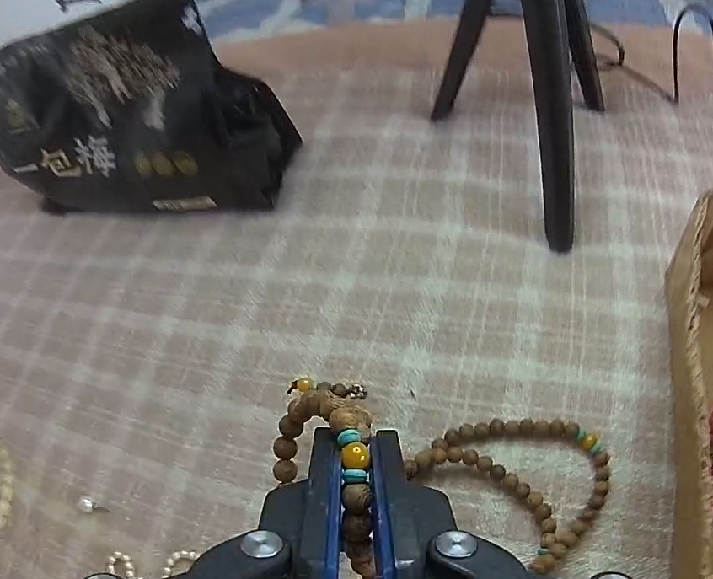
range to the spot at (543, 458)	7.7 inches
range to the spot at (711, 532)	4.3 inches
shallower of the spot at (127, 412) and the spot at (72, 327)	the spot at (127, 412)
less depth (the spot at (11, 4) vs the spot at (89, 544))	the spot at (89, 544)
